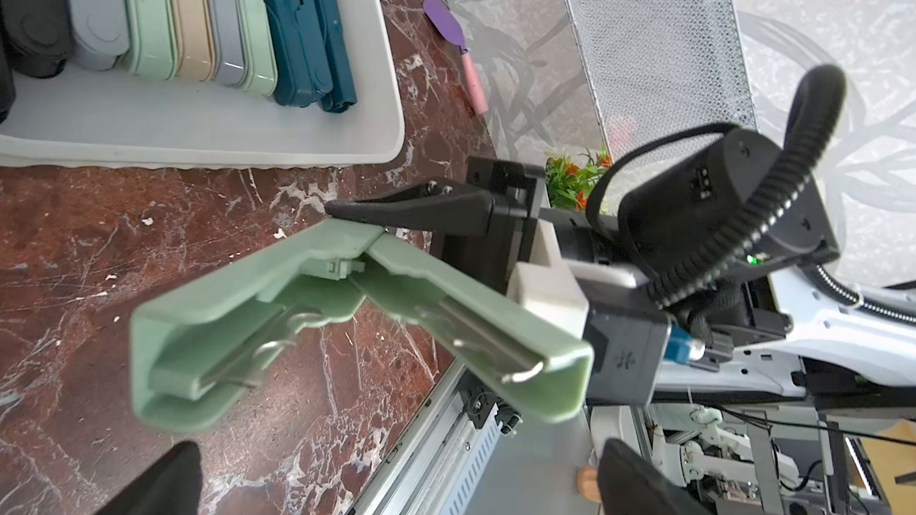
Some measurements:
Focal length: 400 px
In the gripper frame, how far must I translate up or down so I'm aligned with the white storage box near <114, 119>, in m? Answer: Up by 0.030 m
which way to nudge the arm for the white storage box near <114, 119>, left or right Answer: Left
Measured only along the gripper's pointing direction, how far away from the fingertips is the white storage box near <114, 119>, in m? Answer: 0.216 m
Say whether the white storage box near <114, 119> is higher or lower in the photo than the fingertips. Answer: Higher
